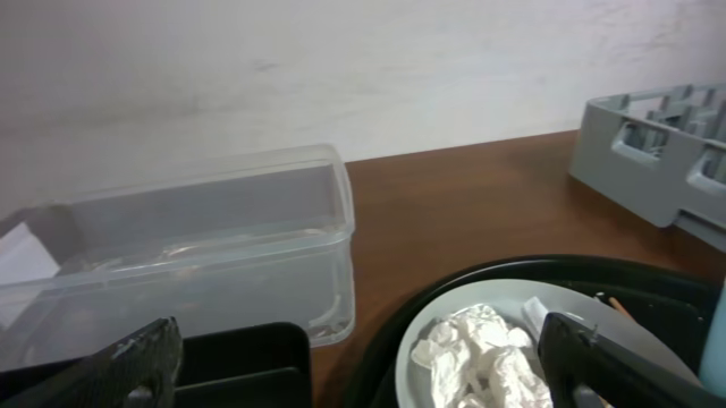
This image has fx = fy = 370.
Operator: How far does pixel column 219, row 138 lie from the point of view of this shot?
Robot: 575 mm
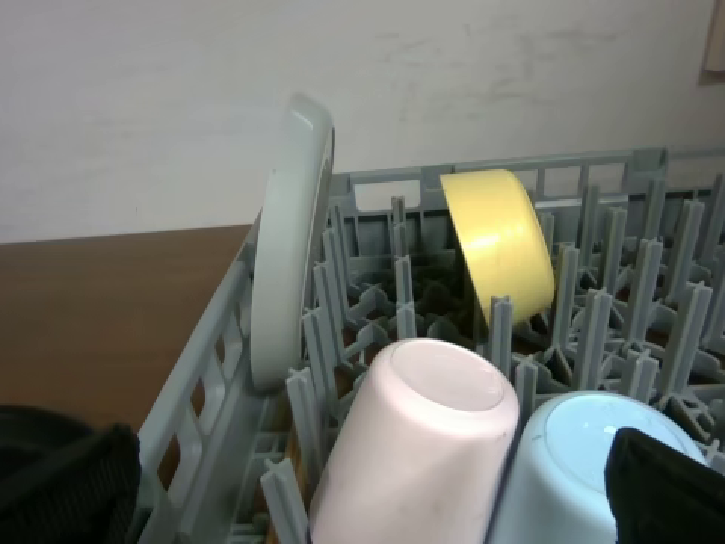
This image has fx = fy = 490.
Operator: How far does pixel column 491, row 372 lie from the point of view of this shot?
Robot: 191 mm
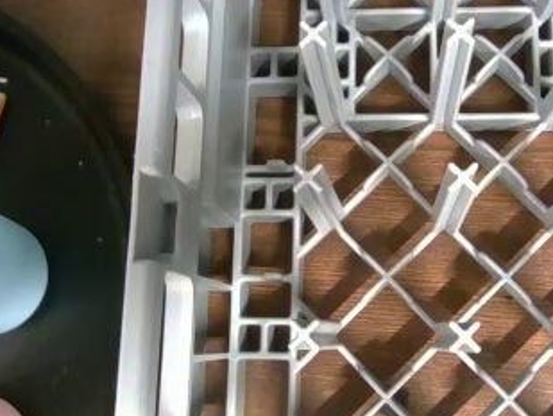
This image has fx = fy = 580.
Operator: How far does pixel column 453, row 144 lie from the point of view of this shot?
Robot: 286 mm
